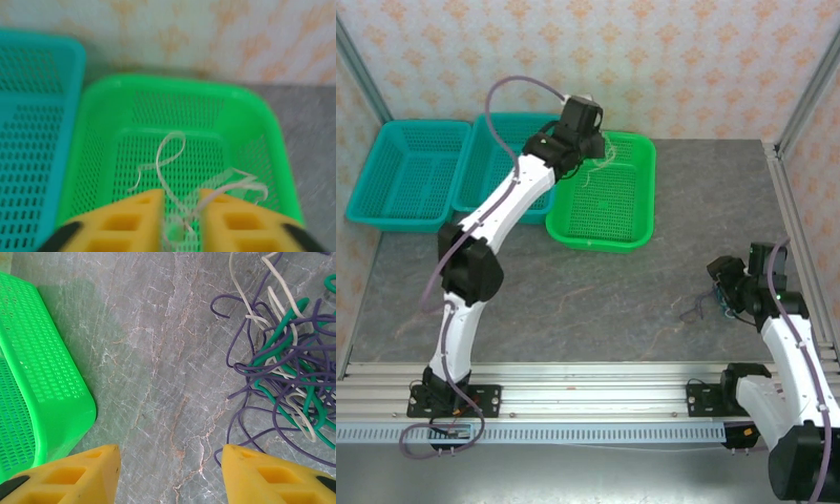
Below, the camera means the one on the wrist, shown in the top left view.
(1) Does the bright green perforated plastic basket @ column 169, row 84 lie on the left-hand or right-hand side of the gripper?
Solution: Left.
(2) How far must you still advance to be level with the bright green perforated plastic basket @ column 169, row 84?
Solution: 0.222 m.
